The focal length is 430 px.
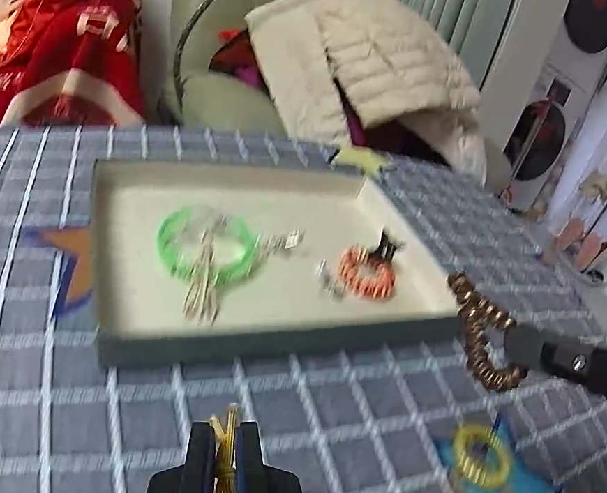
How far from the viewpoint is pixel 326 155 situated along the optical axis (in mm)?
572

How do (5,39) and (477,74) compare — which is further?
(477,74)

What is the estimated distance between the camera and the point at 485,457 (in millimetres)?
261

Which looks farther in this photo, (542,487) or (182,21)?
(182,21)

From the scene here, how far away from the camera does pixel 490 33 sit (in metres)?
1.277

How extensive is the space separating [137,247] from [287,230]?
140 mm

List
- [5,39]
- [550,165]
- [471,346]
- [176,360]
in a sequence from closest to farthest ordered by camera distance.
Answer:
[471,346], [176,360], [5,39], [550,165]

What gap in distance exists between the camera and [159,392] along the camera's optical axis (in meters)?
0.228

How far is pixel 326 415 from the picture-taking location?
252mm

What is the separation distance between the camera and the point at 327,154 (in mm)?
577

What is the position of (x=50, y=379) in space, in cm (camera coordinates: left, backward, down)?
(14.5, -20.8, 7.4)

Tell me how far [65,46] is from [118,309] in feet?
2.579

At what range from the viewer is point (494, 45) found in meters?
1.304

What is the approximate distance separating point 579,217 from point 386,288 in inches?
93.66

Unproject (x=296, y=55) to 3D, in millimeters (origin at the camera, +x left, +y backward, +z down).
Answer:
(0, -835, -398)

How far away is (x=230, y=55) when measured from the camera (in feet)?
3.360

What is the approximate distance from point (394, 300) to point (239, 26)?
1088 millimetres

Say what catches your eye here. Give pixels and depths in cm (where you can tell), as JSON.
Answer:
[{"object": "yellow spiral hair tie", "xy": [481, 458]}, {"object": "brown spiral hair tie", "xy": [481, 329]}, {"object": "green bangle", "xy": [204, 249]}, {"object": "orange braided band", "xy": [365, 273]}, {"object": "thin amber hoop", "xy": [225, 475]}, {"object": "shallow grey tray", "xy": [257, 344], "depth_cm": 25.8}]
